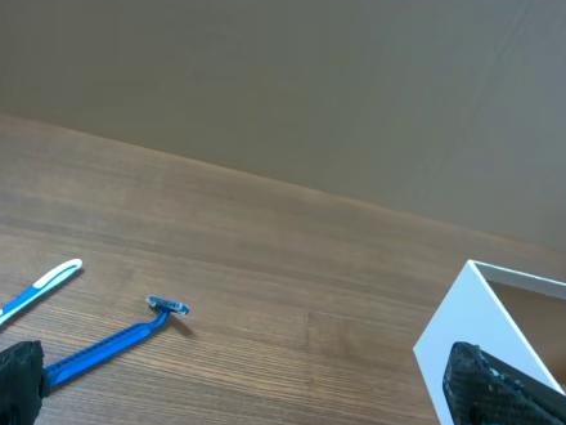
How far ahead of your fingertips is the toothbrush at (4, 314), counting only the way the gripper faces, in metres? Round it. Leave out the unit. 0.16
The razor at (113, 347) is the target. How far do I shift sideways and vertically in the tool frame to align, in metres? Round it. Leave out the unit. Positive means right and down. [-0.10, 0.14]
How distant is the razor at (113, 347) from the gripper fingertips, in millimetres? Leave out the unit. 232
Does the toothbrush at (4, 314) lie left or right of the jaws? left
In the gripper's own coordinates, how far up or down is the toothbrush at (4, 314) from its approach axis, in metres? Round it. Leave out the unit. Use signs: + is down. 0.12
